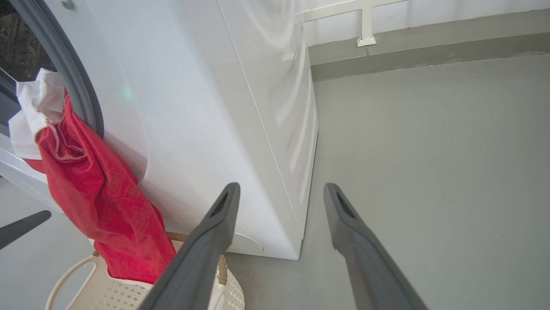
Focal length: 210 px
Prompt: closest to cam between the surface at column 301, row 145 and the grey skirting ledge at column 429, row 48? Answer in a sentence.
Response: Of the surface at column 301, row 145 and the grey skirting ledge at column 429, row 48, the shallower in depth is the surface at column 301, row 145.

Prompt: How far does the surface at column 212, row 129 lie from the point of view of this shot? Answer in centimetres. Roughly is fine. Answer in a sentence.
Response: The surface at column 212, row 129 sits 19 centimetres from the camera.

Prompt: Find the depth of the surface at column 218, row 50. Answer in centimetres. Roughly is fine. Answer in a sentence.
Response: The estimated depth of the surface at column 218, row 50 from the camera is 16 centimetres.

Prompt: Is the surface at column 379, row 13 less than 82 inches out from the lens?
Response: yes

